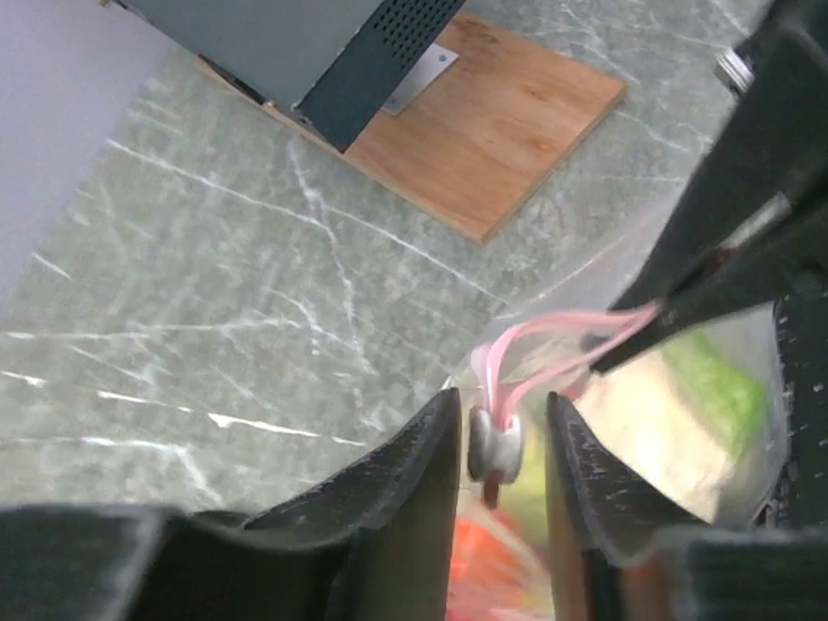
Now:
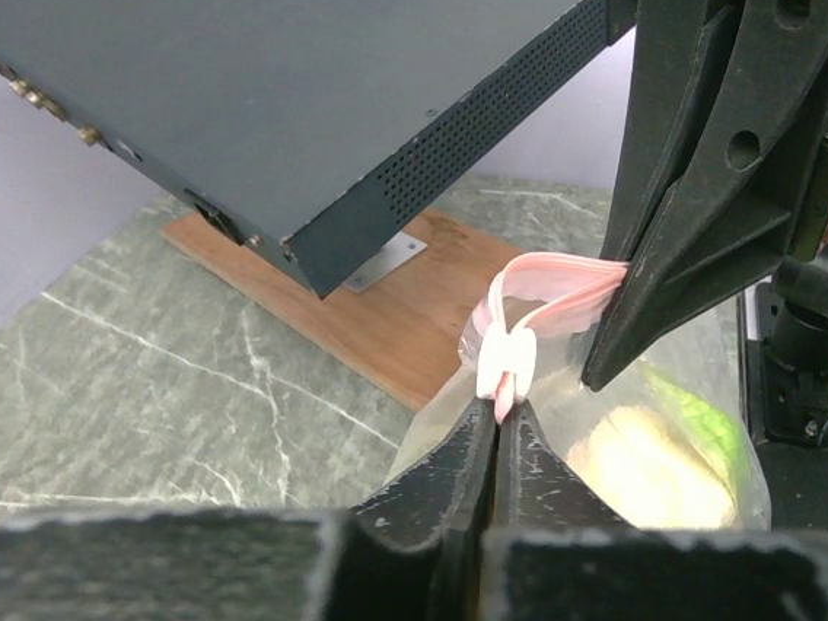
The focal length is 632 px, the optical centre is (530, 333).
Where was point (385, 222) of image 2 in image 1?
[389, 70]
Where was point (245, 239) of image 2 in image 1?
[263, 101]
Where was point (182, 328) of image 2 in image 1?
[238, 166]
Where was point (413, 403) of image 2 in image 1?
[455, 224]
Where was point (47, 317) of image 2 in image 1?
[119, 164]
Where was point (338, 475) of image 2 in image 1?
[396, 296]
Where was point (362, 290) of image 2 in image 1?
[398, 112]
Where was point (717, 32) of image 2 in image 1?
moved
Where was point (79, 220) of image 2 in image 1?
[121, 62]
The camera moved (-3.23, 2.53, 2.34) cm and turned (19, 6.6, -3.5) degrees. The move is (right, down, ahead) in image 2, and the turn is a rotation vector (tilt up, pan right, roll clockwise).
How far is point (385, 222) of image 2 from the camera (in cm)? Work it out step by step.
Same point in image 1: (389, 70)
Lens distortion: small
Without the rotation = (389, 70) rotated by (-19, -6.6, 3.5) degrees = (334, 279)
Disparity in y = 279 − 222 = 57 px
Pixels from centre = 279 − 333 = -54 px
Depth = (focal length × move down − pixels from centre × move ahead) ÷ disparity = (632 × 2.53 − (-54) × 2.34) ÷ 57 = (1598.96 − (-126.36)) ÷ 57 = 1725.32 ÷ 57 = 30.3 cm
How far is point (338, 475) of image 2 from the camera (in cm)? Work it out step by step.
Same point in image 1: (396, 296)
Lens distortion: small
Without the rotation = (396, 296) rotated by (-19, -6.6, 3.5) degrees = (307, 501)
Disparity in x = 307 − 338 = -31 px
Pixels from centre = 307 − 530 = -223 px
Depth = (focal length × move right − pixels from centre × move ahead) ÷ disparity = (632 × (-3.23) − (-223) × 2.34) ÷ (-31) = (-2041.36 − (-521.82)) ÷ (-31) = -1519.54 ÷ (-31) = 49.0 cm
